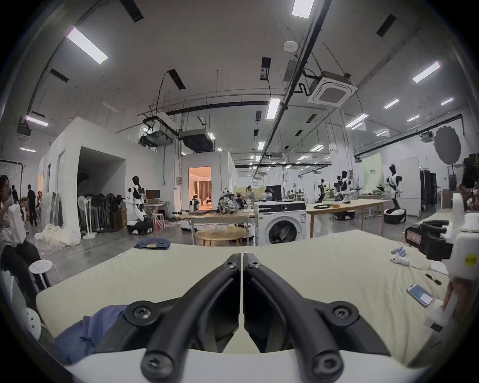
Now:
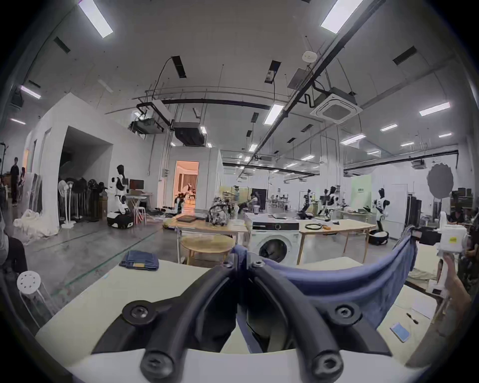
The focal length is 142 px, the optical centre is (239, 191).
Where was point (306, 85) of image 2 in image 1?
[297, 74]
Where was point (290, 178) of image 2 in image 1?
[304, 172]
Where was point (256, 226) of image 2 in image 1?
[262, 209]
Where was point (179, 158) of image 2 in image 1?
[191, 165]
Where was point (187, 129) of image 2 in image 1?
[194, 136]
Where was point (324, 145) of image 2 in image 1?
[331, 132]
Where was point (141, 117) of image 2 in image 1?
[149, 131]
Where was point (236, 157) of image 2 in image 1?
[248, 159]
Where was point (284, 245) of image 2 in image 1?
[294, 228]
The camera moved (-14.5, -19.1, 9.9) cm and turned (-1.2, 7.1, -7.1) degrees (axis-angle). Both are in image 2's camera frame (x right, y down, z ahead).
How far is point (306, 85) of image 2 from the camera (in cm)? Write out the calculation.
Same point in image 1: (297, 74)
Lens distortion: too large to triangulate
Estimated depth: about 238.7 cm
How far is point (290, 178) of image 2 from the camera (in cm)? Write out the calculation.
Same point in image 1: (304, 172)
Lens distortion: small
Corrected for the turn = (304, 172) rotated by (1.2, -7.1, 7.1) degrees = (286, 177)
Parallax in x = 286 - 290 = -4 px, too small to triangulate
Estimated depth: about 844.3 cm
